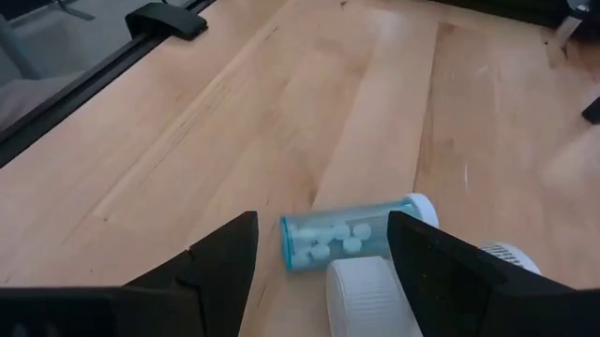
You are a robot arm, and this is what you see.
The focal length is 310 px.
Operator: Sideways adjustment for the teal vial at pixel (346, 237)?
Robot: Close to 0.3 inches right.
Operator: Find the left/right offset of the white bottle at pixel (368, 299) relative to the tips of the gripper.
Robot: Roughly 0.5 inches right for the white bottle at pixel (368, 299).
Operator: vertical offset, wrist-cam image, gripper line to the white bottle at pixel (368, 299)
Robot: Move 0.6 inches down.
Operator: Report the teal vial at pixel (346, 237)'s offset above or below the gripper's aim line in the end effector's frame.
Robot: Jog 0.4 inches down.
